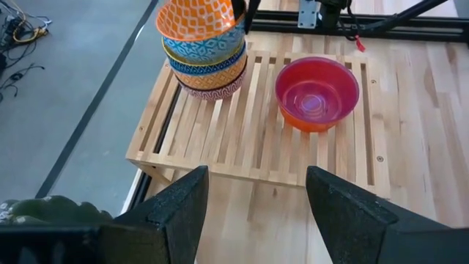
Input: gripper has to go left to reach the red bowl seen at [316, 84]?
Output: nope
Input: Along the line the hand is pointing, how far ahead of the fingertips does the red bowl seen at [316, 84] lie?
Output: ~29.5 centimetres
